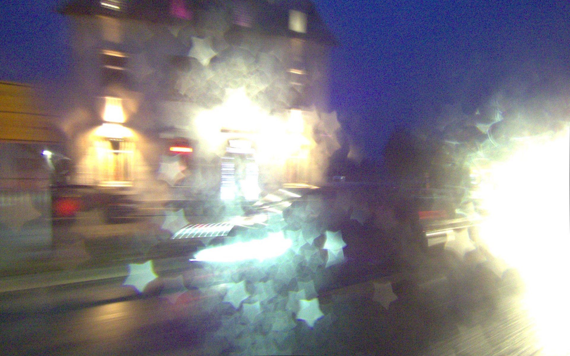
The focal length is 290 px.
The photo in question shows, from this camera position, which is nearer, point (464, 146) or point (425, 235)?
point (425, 235)

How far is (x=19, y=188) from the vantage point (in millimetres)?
4590

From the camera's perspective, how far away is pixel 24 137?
15.1 feet

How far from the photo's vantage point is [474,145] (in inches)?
2640

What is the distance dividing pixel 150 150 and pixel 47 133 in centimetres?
1055

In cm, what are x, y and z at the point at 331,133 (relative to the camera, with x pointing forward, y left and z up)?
(1659, -253, 257)

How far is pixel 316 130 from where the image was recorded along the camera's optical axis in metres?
16.7

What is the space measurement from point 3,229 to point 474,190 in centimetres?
2939

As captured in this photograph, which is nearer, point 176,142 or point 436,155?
point 176,142

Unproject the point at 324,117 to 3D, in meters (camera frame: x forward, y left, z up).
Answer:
(16.77, -2.14, 3.44)

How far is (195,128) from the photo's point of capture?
15287 millimetres

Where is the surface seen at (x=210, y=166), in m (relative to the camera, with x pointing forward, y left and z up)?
(15.58, 4.09, 0.70)

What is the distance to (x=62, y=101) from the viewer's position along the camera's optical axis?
483cm

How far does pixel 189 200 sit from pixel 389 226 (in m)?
13.0

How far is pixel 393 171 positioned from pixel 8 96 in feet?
127

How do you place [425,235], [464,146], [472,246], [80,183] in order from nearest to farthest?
[425,235], [472,246], [80,183], [464,146]

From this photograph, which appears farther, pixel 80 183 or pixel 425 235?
pixel 80 183

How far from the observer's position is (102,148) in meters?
14.5

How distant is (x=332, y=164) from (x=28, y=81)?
13920 mm

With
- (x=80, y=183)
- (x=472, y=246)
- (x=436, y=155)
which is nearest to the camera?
(x=472, y=246)

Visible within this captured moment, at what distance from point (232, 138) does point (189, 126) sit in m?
2.29

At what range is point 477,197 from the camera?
25.4 m

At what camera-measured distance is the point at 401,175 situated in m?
35.5
